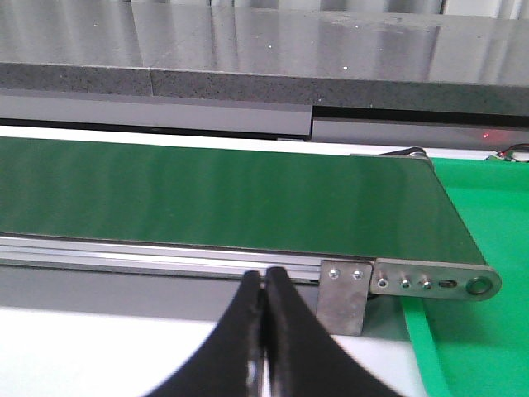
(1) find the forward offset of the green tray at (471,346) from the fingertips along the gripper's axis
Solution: ~138 mm.
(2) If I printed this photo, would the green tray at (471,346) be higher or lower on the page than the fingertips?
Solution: Lower.
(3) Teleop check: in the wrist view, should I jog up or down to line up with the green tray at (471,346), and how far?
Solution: 137 mm down.
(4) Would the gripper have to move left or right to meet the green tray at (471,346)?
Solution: Right.
